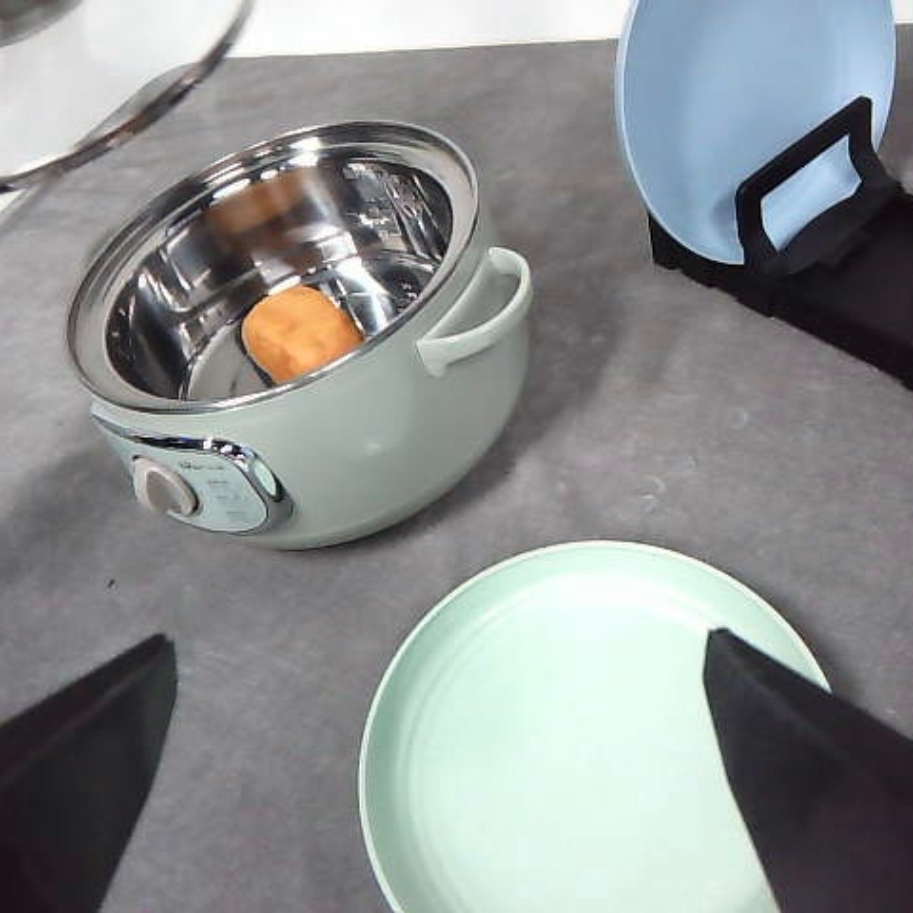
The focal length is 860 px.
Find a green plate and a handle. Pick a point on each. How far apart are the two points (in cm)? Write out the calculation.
Green plate: at (544, 771), depth: about 37.3 cm
Handle: at (438, 350), depth: about 40.3 cm
Difference in the image plane: about 19.1 cm
Depth difference = 40.3 - 37.3 = 3.0 cm
Total distance = sqrt(difference in the image plane^2 + depth difference^2) = sqrt(19.1^2 + 3.0^2) = 19.3 cm
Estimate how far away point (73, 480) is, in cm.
60.1
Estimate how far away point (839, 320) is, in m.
0.473
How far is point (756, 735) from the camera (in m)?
0.108
